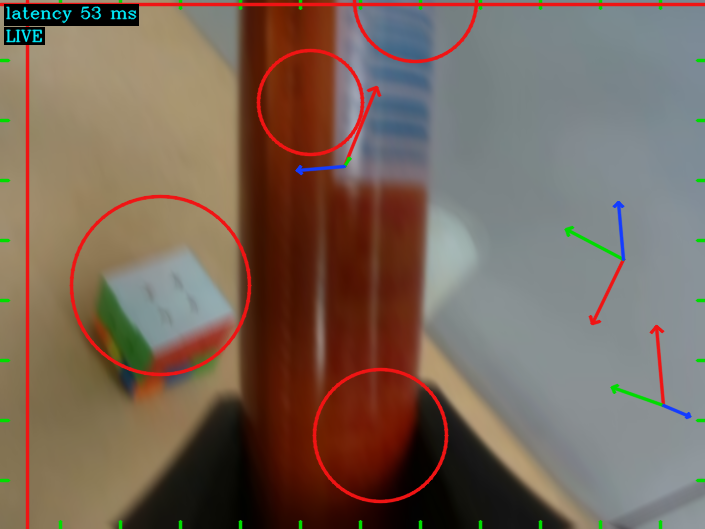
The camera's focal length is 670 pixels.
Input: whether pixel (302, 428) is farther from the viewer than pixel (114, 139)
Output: no
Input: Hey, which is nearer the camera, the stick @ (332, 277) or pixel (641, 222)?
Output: stick @ (332, 277)
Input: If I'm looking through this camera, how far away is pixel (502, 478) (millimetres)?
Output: 84
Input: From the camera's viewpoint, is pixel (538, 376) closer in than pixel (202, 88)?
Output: yes
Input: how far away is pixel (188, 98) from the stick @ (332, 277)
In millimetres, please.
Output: 542
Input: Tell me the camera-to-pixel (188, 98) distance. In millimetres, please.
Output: 589
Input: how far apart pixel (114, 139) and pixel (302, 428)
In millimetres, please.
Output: 486
